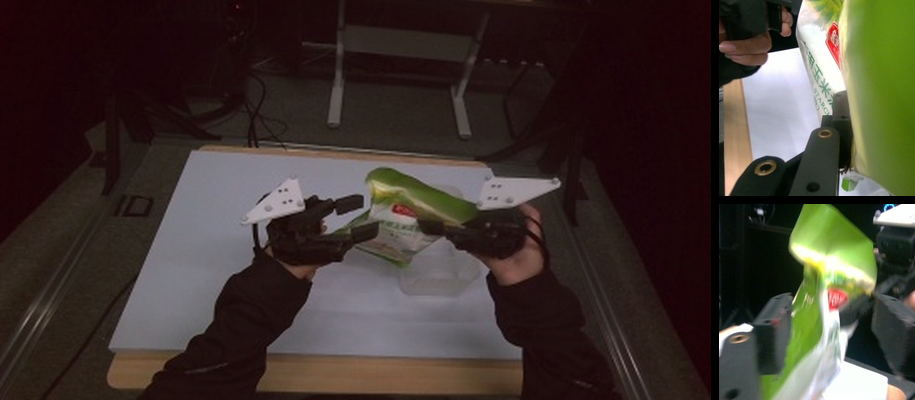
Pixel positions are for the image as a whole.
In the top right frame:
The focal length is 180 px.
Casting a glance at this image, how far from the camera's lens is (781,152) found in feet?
1.195

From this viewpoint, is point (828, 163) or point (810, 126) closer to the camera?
point (828, 163)

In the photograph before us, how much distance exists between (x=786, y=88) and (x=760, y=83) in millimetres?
78

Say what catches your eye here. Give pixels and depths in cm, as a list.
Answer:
- white desk (774, 113): 43.7 cm

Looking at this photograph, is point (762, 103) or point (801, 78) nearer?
point (762, 103)

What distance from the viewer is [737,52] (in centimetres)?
22.7

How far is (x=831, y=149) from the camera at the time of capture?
0.067 meters

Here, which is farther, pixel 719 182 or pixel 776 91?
pixel 776 91

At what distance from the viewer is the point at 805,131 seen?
39.8 cm

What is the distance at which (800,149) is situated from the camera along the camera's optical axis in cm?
36.8

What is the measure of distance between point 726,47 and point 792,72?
0.329 m

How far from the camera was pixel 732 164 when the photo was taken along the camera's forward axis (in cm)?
37.2

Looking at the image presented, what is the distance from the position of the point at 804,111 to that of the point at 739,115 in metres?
0.156

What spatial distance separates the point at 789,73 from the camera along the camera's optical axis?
54.1cm

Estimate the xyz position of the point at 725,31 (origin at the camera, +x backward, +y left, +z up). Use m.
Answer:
(-0.235, 0.114, 0.084)

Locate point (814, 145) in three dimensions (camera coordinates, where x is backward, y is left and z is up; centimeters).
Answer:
(-7.1, 0.1, -1.9)

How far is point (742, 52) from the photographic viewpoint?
0.230m

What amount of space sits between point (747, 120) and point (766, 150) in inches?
4.19
